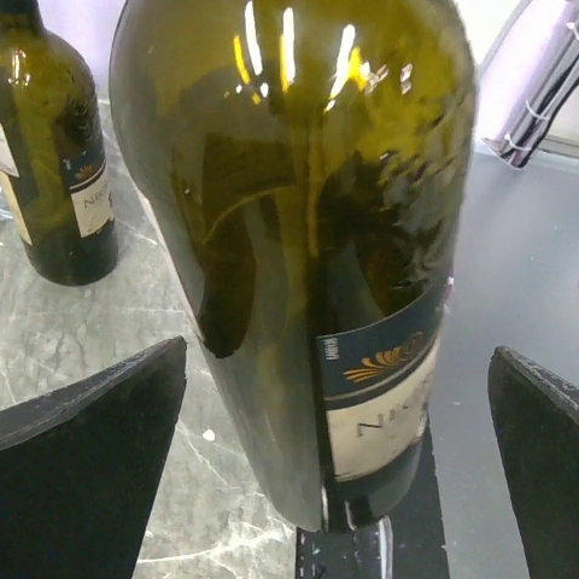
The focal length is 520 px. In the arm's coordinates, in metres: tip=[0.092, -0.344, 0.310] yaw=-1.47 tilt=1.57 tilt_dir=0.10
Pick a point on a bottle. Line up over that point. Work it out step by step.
Bottle: pixel (29, 85)
Spot straight below the gripper: (249, 569)
Offset right in the image ≈ -0.183 m
Offset up in the image ≈ 0.216 m
Image right, in the arm's axes = (cos(yaw), sin(yaw)) = (cos(-1.47), sin(-1.47)) = (0.101, -0.995)
Image up, in the arm's axes = (-sin(yaw), cos(yaw)) = (0.995, 0.101)
Move = offset right × image right + offset up × image up = -0.183 × (0.101, -0.995) + 0.216 × (0.995, 0.101) = (0.196, 0.204) m
Goal = tip + move = (0.092, -0.344) + (0.196, 0.204) = (0.288, -0.140) m
Distance to move = √(0.196² + 0.204²) = 0.283 m
Lined up before moving (within 0.02 m)? 0.283 ≥ 0.02, so no
